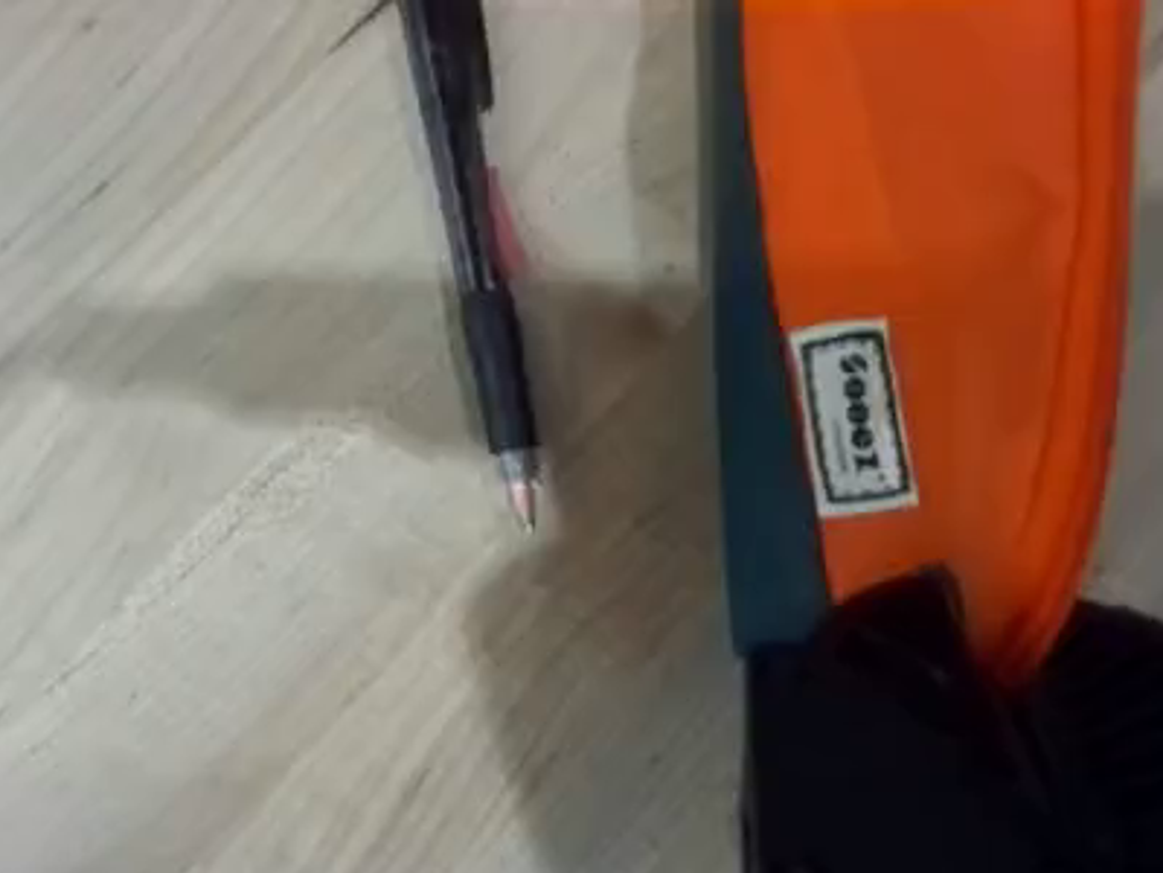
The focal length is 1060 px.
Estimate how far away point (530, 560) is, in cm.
23.5
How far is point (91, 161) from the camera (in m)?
0.210
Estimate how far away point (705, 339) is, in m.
0.242
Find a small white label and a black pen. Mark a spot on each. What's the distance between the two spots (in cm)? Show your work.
Small white label: pixel (838, 350), depth ≈ 19.2 cm
Black pen: pixel (472, 219), depth ≈ 22.1 cm
Gap in the image plane ≈ 8.0 cm
Depth gap = 22.1 - 19.2 = 2.9 cm
Straight-line distance = sqrt(gap in the image plane^2 + depth gap^2) = sqrt(8.0^2 + 2.9^2) = 8.5 cm
